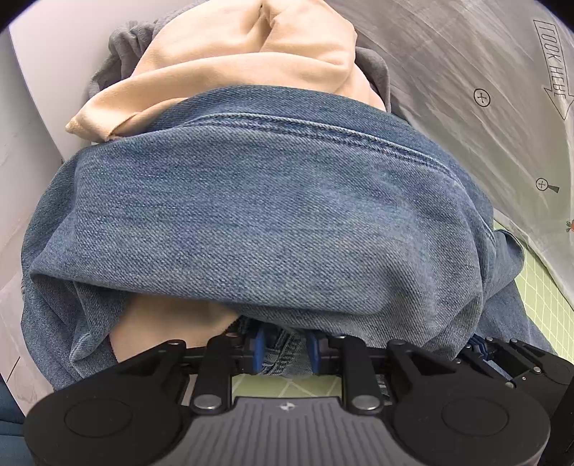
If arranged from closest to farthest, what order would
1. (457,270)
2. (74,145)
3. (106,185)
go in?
(106,185)
(457,270)
(74,145)

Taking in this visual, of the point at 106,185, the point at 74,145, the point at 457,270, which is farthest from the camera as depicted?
the point at 74,145

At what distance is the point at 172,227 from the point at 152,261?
0.54 inches

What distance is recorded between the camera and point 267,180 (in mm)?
97

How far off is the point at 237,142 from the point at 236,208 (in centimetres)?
2.6

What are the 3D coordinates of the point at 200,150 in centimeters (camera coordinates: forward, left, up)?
(9.2, 3.2, 4.1)

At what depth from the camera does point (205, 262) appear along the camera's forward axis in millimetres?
86

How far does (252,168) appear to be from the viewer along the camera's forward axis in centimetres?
9.6

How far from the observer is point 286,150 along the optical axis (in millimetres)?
98

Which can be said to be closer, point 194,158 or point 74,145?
point 194,158

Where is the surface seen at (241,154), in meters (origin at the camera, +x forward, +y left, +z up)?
(0.095, 0.016, 0.039)

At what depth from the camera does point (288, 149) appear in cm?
9.8

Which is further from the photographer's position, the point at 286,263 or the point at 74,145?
the point at 74,145

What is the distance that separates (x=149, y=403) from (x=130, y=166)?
0.085 m

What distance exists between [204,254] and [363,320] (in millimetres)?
69

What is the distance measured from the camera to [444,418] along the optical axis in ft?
0.149

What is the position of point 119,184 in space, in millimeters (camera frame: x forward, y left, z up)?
(87, 64, 29)

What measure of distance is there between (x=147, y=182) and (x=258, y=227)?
0.154 feet

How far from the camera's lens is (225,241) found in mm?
89

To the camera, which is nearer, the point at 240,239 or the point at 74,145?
the point at 240,239

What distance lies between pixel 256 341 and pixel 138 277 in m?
0.051

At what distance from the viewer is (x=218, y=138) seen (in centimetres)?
9.2

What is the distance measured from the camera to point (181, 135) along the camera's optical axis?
0.296ft
